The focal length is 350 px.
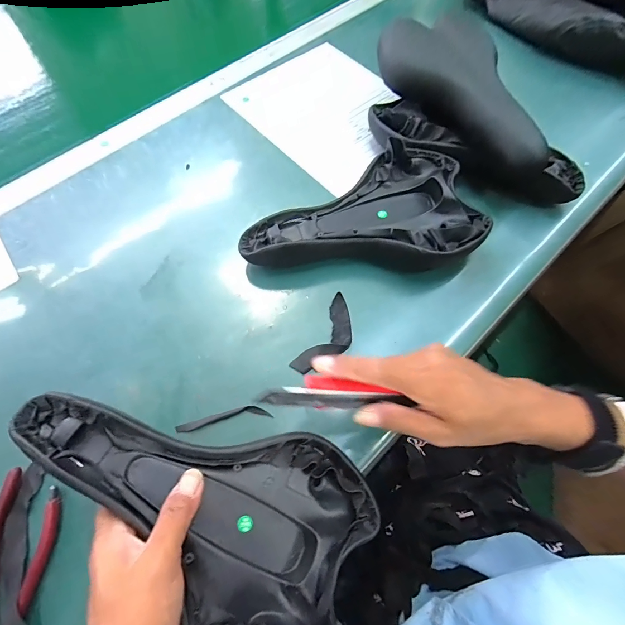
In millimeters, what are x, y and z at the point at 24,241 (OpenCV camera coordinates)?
(-333, -81, 410)

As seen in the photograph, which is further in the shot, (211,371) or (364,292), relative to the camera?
(364,292)

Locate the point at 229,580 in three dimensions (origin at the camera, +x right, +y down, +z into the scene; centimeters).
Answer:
(-5.4, 17.4, 21.8)

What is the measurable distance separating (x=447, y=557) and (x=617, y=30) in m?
0.75

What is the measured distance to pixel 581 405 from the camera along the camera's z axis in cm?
25.0

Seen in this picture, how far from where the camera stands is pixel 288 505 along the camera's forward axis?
248 millimetres

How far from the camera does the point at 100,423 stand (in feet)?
0.79

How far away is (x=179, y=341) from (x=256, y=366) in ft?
0.28

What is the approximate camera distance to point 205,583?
0.701 ft

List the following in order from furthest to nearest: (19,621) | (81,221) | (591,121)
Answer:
1. (591,121)
2. (81,221)
3. (19,621)

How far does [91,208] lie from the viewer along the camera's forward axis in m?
0.43

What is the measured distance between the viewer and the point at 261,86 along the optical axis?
539 mm

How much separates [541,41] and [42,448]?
83.8cm

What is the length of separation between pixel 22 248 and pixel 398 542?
56.4 cm

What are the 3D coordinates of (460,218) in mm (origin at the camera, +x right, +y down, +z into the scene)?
(159, -100, 382)

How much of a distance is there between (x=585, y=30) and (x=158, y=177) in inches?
25.53

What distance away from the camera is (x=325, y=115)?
0.52 m

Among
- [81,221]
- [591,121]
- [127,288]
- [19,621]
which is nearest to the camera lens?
[19,621]

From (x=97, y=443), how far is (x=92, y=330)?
16.0 centimetres

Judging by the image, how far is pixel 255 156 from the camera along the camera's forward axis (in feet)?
1.55

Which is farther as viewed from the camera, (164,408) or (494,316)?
(494,316)

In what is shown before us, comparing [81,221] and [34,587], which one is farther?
[81,221]

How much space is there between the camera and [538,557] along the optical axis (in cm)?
34.6
